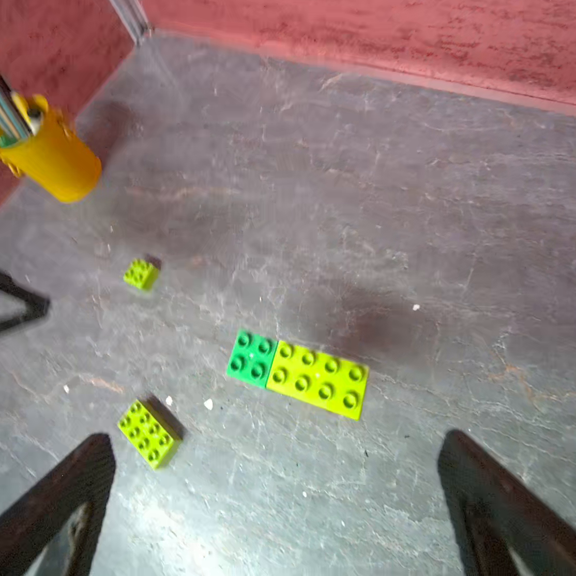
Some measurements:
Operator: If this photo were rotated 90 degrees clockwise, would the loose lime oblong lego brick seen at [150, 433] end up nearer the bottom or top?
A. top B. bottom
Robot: A
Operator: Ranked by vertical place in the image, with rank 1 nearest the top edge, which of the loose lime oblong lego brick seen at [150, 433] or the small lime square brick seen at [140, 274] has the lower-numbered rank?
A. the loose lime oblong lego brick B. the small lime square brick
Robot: B
